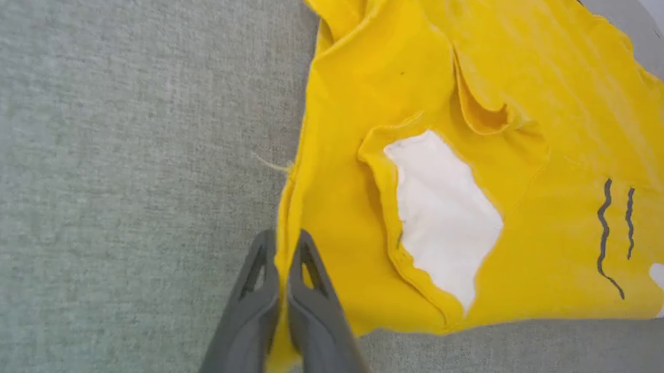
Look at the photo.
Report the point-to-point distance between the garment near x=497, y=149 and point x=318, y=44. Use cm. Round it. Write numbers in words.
ten centimetres
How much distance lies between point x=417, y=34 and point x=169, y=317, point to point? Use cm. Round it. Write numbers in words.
fourteen centimetres
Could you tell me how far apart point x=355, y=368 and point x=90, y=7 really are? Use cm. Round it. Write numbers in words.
thirteen centimetres
